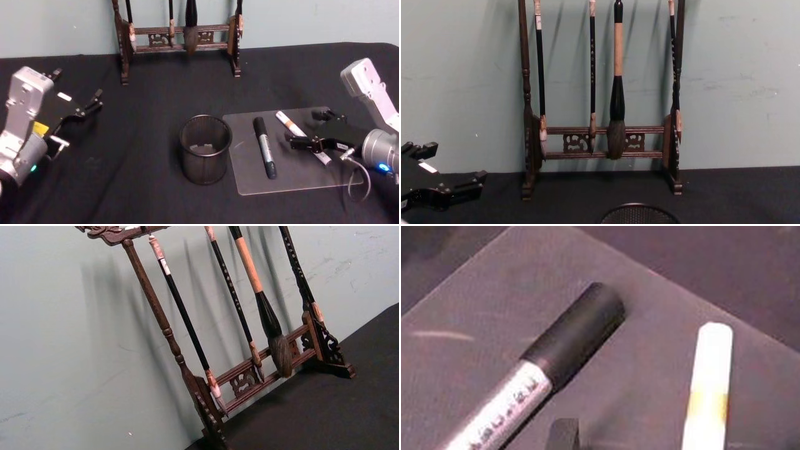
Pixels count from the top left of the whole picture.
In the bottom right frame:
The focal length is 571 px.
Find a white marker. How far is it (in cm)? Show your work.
Position in the image: (709, 408)
Edges: (682, 436), (724, 442)
Apparent size = sqrt((724 - 682)^2 + (442 - 436)^2) = 42 px
Actual size ≈ 1.5 cm
Distance from the camera = focal length * actual size / apparent size = 571 * 1.5 / 42 = 20.4 cm
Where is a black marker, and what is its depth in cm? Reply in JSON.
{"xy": [498, 425], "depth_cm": 20.0}
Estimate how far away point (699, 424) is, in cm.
19.9
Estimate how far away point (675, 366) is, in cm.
23.6
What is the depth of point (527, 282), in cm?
25.8
